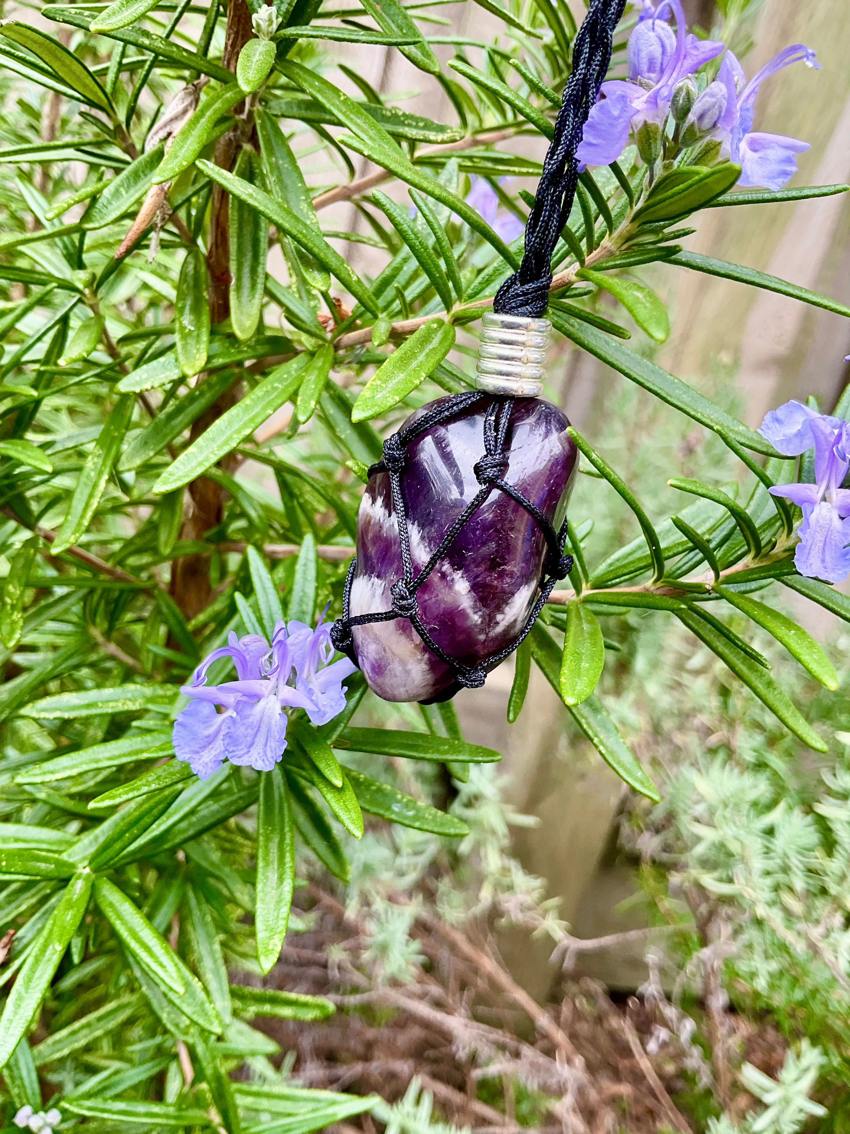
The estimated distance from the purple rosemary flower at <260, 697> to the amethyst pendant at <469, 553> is 27 millimetres.
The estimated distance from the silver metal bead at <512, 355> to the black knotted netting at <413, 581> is 22 millimetres.
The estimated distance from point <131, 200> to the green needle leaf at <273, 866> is 74 millimetres.
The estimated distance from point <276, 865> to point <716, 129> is 83 millimetres.
